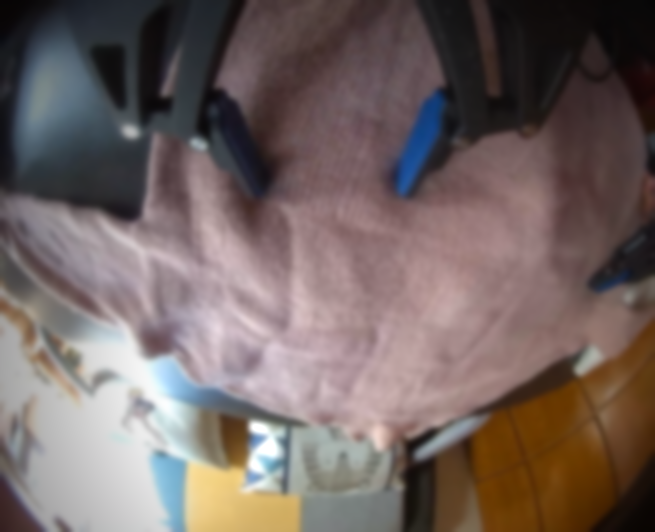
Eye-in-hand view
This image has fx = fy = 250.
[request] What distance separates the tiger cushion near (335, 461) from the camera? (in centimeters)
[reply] About 55.2 centimeters
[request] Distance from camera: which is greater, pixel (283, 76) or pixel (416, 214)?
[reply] Pixel (416, 214)
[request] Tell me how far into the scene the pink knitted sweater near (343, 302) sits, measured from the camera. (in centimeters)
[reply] About 16.6 centimeters
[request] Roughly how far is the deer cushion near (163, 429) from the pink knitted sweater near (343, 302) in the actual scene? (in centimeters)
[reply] About 70.8 centimeters
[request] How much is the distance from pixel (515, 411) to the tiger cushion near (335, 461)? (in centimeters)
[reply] About 85.0 centimeters
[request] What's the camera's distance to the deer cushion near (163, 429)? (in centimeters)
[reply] About 45.4 centimeters
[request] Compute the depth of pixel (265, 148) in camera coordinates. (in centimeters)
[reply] About 11.4 centimeters
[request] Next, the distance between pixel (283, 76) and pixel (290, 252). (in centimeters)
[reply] About 9.7 centimeters
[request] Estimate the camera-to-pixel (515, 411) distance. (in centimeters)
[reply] About 75.2 centimeters
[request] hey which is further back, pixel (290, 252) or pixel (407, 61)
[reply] Pixel (290, 252)
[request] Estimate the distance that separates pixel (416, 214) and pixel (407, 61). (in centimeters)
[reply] About 8.4 centimeters
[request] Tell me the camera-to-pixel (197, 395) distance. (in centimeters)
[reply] About 27.6 centimeters
